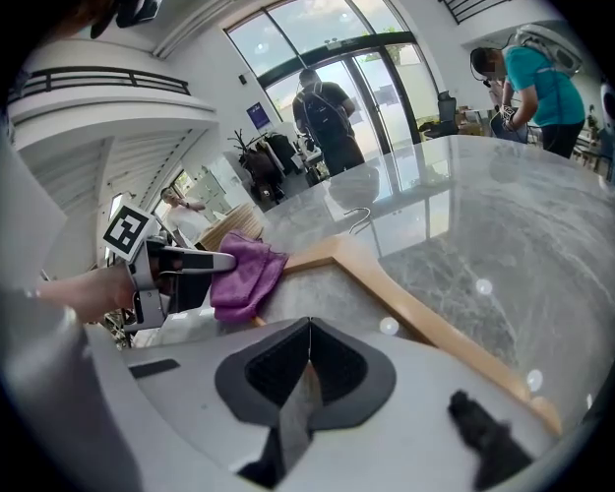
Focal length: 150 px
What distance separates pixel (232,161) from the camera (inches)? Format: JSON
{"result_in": 97.6}
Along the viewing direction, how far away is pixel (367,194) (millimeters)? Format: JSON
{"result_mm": 296}
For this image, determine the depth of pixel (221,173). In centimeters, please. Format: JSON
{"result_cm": 246.7}
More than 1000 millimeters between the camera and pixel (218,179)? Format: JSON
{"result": true}
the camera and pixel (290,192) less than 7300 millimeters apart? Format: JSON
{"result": true}
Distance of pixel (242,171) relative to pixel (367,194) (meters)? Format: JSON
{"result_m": 3.079}
